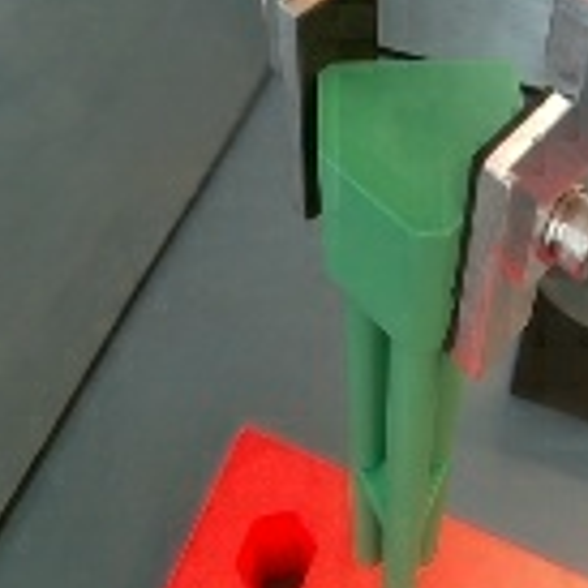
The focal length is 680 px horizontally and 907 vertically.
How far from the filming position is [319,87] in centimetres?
14.2

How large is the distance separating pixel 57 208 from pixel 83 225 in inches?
0.70

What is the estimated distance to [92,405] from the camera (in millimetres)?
422

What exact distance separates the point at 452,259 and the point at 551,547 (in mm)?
269

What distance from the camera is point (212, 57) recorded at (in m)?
0.535

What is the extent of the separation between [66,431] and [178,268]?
0.114 m

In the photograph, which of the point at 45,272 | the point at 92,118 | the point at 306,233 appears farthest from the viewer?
the point at 306,233

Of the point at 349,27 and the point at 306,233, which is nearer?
the point at 349,27

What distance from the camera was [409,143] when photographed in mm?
131

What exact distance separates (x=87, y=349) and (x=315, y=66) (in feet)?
1.069

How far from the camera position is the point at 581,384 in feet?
1.211

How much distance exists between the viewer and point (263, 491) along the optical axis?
1.057ft

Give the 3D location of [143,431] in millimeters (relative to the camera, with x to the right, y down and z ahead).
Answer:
(-89, 62, 409)

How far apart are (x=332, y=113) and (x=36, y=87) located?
0.331m

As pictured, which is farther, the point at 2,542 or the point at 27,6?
the point at 27,6

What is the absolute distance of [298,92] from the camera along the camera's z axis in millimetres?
140

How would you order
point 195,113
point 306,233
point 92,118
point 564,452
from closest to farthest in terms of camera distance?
point 564,452 < point 92,118 < point 306,233 < point 195,113

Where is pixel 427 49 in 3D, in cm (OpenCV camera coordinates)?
(11.5, -15.6, 58.4)

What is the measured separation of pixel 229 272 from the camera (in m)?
0.473

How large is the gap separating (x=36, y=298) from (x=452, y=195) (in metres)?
0.339

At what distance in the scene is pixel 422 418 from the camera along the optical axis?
15.3 cm

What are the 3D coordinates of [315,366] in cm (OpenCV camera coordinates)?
(1.4, 3.5, 42.3)

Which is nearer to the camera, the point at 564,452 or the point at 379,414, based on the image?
the point at 379,414
